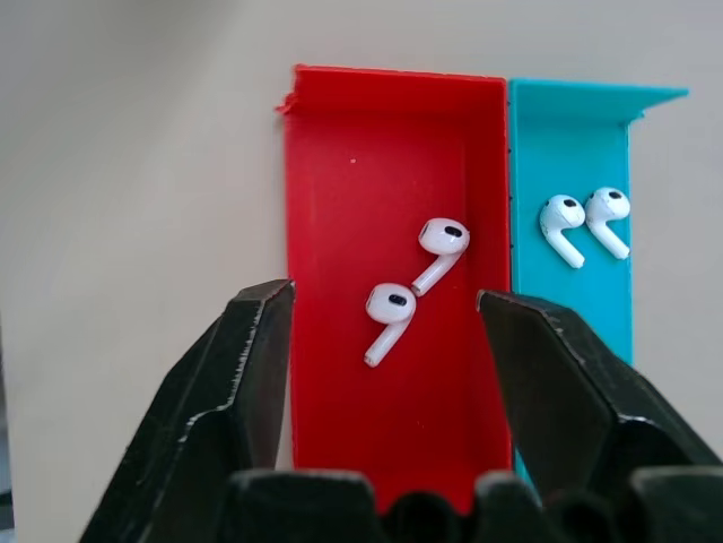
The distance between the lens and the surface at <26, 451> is 15.1 centimetres.
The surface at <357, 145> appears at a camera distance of 17.7 centimetres.
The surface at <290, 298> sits 11.0 centimetres from the camera.
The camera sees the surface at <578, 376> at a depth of 6.3 centimetres.
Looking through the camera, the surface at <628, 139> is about 20.3 centimetres away.
